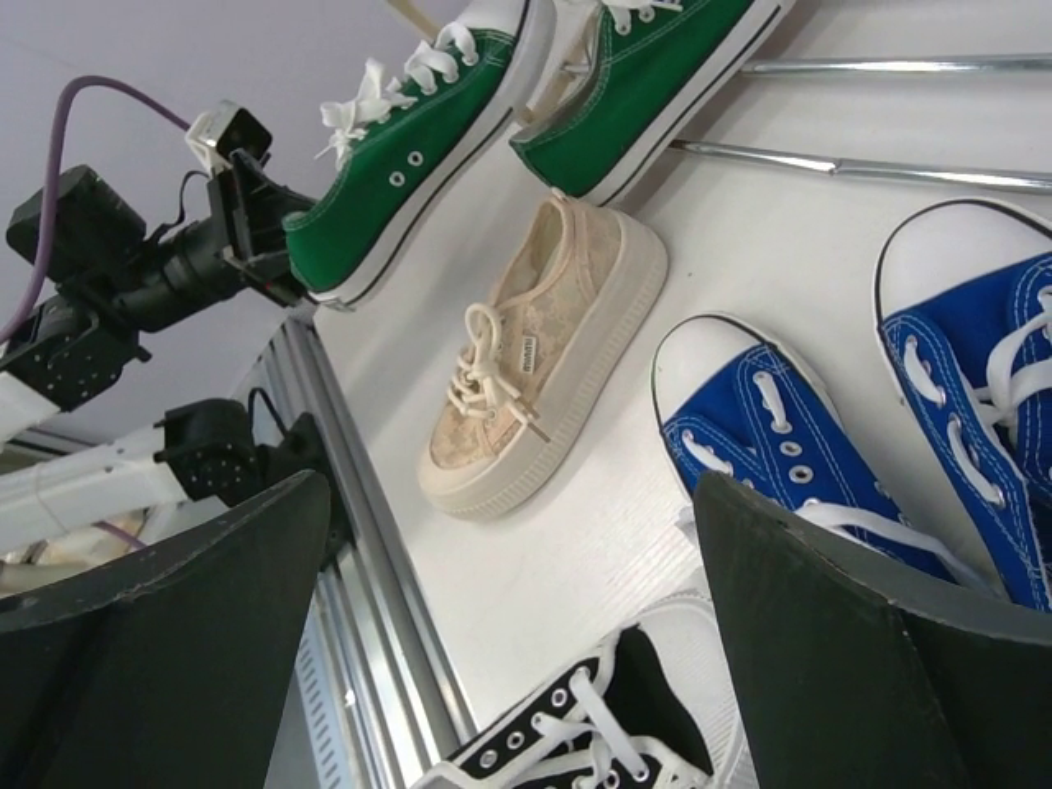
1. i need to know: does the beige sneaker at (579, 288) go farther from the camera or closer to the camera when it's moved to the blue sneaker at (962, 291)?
Closer.
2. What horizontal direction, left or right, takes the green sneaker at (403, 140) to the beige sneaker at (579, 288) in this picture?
Right.
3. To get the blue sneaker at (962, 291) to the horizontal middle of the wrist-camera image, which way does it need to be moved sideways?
Left.
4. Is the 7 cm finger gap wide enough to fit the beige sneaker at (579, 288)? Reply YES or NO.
NO.
